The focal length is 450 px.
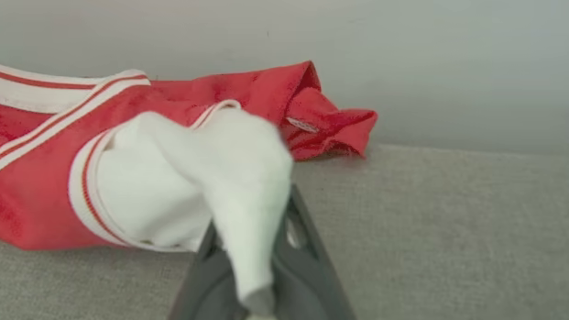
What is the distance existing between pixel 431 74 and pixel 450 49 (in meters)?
0.03

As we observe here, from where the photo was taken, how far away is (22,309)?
195 millimetres

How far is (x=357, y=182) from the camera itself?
0.806ft

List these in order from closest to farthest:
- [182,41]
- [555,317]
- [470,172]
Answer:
[555,317] < [470,172] < [182,41]

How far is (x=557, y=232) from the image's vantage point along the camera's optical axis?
0.22m

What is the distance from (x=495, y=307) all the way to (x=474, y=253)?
0.03 m

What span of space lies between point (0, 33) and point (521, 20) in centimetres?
43.1

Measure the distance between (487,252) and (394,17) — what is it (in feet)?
0.66

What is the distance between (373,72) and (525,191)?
17.7cm

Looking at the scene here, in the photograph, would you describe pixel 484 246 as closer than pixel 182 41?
Yes

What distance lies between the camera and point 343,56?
1.224 ft

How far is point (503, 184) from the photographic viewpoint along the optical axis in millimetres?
243

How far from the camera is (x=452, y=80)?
381mm

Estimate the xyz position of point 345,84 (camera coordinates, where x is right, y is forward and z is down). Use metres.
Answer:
(0.053, 0.395, -0.066)

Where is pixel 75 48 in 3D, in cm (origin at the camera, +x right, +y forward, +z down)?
(-18.7, 38.9, -10.1)

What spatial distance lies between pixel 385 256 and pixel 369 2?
20.3 cm

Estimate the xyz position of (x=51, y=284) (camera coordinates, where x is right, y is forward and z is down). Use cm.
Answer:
(-11.1, 20.4, 5.9)

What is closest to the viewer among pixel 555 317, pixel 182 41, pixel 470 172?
pixel 555 317

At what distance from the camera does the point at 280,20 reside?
0.35 m

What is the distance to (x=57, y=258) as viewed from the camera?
0.21 m

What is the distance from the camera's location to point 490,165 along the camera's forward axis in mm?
254

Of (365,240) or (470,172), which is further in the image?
(470,172)
